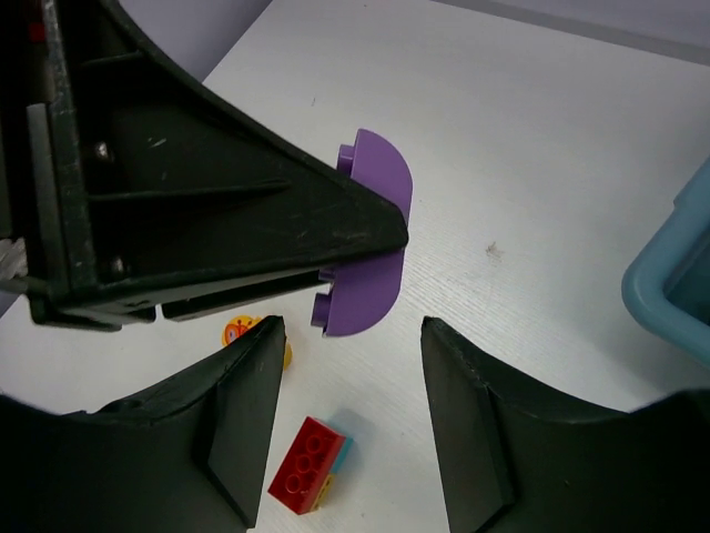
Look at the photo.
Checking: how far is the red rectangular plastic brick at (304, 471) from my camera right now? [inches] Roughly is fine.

I'd estimate 13 inches.

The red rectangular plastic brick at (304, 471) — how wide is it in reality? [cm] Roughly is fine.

I'd estimate 3 centimeters.

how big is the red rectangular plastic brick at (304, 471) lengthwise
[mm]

About 63 millimeters, I think.

